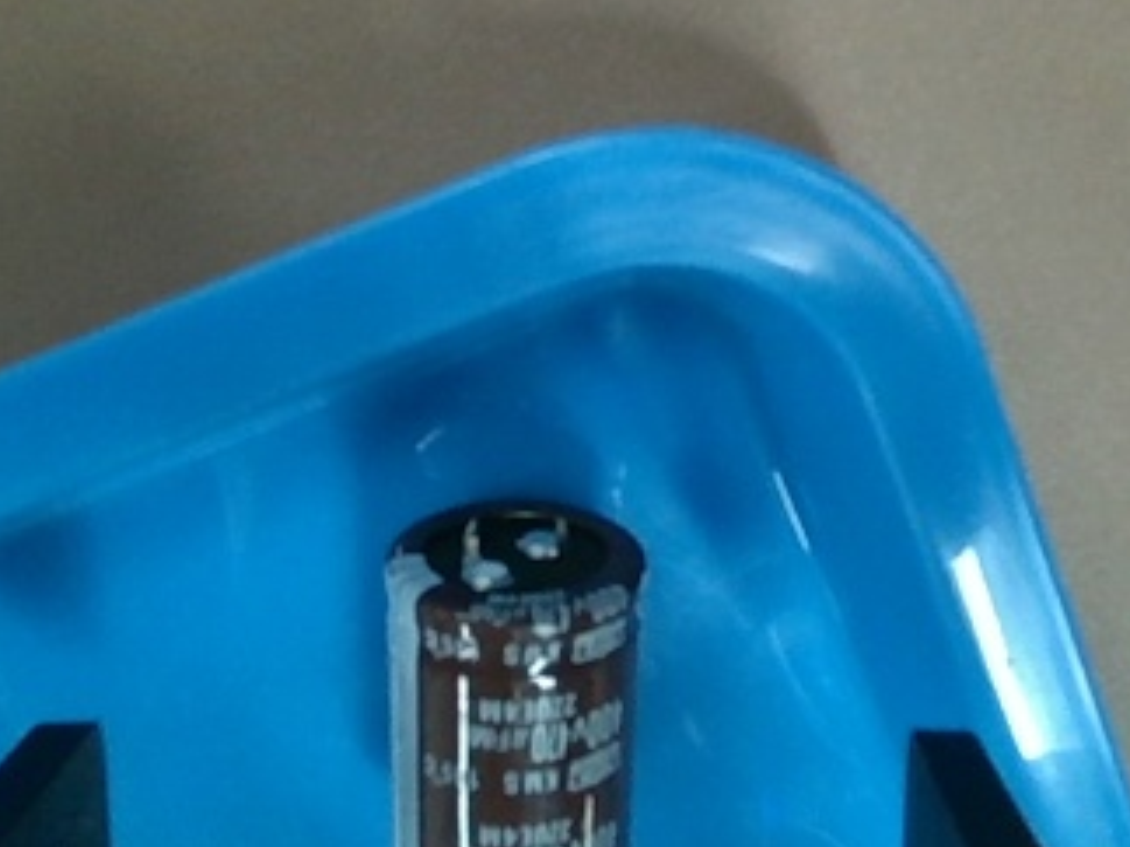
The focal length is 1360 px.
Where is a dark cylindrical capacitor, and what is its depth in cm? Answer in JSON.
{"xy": [505, 593], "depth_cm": 15.0}
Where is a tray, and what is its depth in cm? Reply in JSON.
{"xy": [676, 330], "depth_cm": 16.7}
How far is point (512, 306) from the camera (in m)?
0.134
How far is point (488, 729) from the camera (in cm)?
15.0
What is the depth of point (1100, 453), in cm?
17.8
